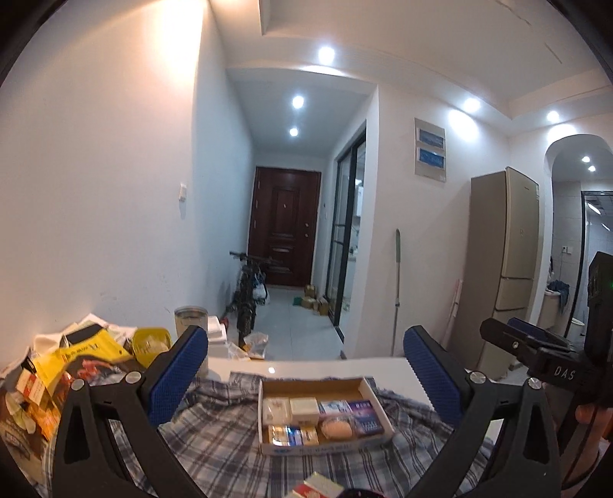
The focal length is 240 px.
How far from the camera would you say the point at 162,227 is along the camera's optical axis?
1.060 m

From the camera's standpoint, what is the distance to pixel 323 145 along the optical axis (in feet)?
11.151

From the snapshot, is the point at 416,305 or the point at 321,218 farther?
the point at 321,218

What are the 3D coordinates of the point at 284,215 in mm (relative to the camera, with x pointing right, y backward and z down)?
(-401, -4218, -781)

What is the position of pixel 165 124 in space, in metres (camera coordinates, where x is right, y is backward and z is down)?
(-0.685, -0.857, -0.653)

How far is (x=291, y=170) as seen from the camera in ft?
13.558

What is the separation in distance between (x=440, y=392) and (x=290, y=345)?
2.326m

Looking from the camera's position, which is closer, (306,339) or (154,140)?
(154,140)

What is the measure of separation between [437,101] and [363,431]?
2.373 metres

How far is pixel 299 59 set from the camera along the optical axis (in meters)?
1.366

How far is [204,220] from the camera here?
5.693 ft

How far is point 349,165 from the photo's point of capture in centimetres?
272.1

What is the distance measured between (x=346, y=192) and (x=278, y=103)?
1.330 metres

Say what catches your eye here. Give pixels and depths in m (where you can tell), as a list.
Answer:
- fridge (502, 268): 1.287 m
- steel tumbler (191, 316): 0.477 m
- red-and-white packet (318, 487)
- plaid shirt (222, 433): 0.326 m
- shallow cardboard box (312, 384): 0.479 m
- wrapped bun (336, 427): 0.344 m

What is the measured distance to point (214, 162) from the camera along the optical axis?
1752mm

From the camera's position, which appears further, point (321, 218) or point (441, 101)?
point (321, 218)

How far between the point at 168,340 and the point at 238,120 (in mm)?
2443

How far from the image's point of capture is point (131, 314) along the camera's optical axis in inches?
31.28
